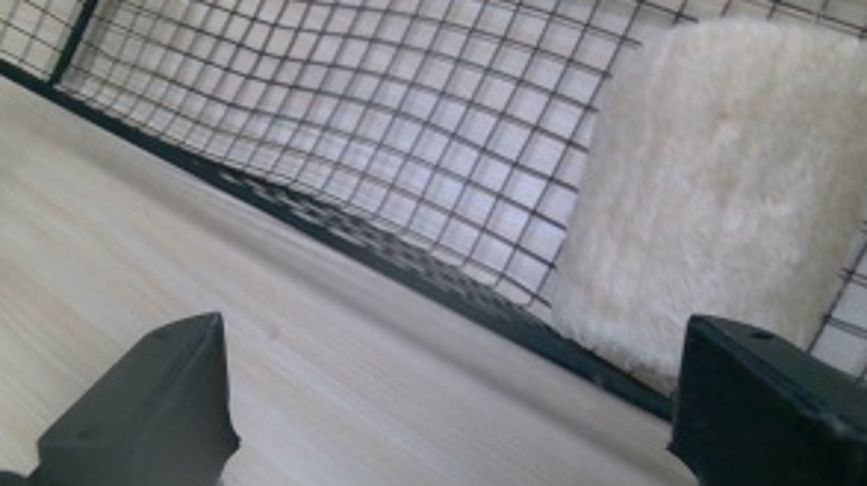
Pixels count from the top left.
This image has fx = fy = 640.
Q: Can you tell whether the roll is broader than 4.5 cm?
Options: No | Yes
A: Yes
